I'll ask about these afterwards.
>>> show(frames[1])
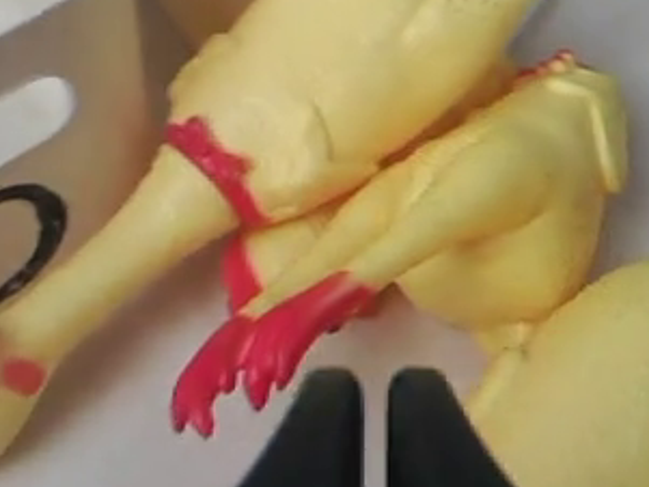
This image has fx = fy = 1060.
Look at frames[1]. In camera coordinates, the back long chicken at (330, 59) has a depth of 37 centimetres.
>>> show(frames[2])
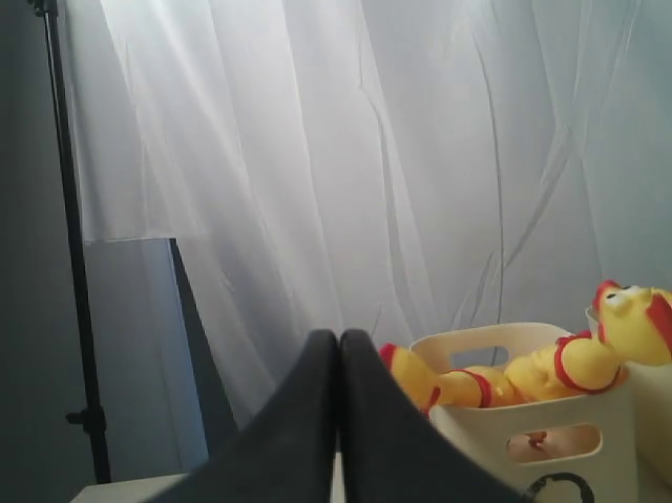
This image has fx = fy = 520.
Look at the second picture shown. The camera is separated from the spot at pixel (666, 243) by 77 centimetres.
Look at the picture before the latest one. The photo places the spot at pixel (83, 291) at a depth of 37 centimetres.
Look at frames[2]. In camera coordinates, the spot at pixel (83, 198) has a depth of 92 centimetres.
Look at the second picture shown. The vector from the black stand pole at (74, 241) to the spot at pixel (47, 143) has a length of 23 centimetres.
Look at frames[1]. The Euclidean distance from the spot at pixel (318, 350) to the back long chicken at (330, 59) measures 11 centimetres.
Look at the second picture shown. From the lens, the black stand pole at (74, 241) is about 84 centimetres away.
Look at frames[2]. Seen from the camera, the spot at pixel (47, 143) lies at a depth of 95 centimetres.
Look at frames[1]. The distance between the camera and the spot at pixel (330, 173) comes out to 38 centimetres.
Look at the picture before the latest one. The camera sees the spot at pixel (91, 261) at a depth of 37 centimetres.
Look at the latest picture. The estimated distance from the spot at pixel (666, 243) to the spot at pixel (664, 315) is 57 centimetres.
